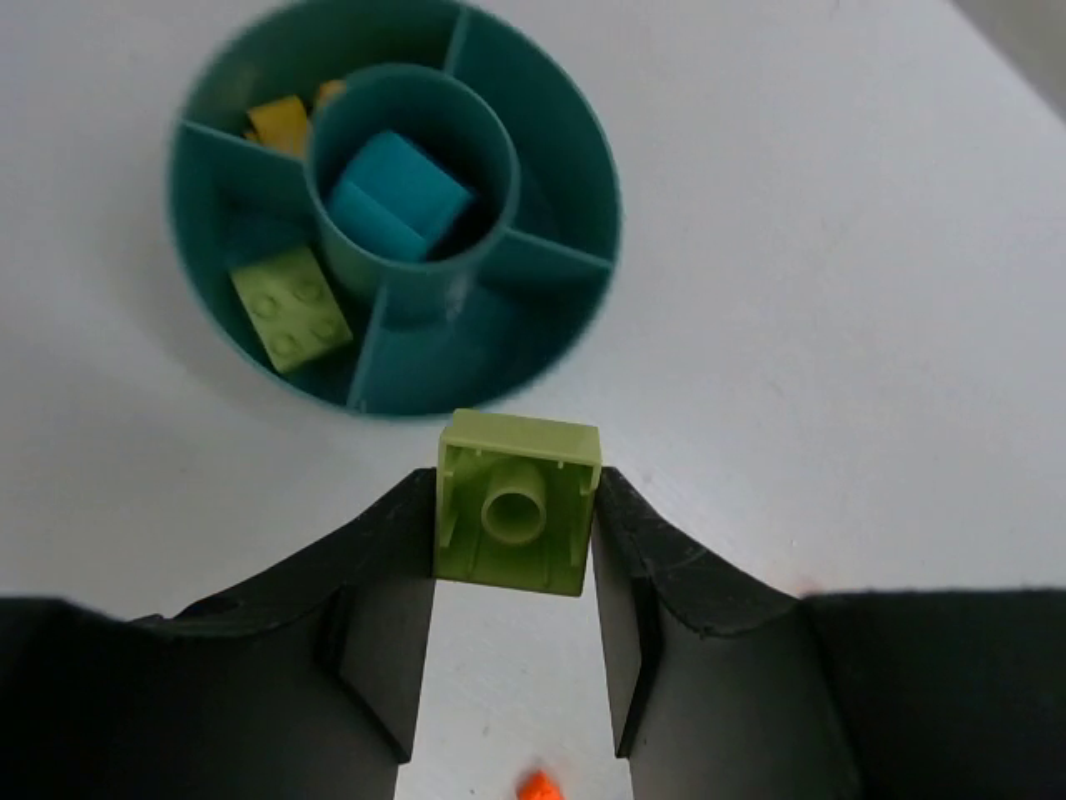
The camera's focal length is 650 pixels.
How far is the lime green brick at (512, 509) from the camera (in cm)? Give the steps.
True size ≈ 3.6 cm
Edges: (503, 585), (525, 418)
Size in pixels = √((525 − 503)² + (585 − 418)²) = 168 px
Depth = focal length × true size / size in pixels = 650 × 3.6 / 168 = 13.9 cm
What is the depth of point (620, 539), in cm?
9.9
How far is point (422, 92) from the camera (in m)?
0.202
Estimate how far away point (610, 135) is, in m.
0.336
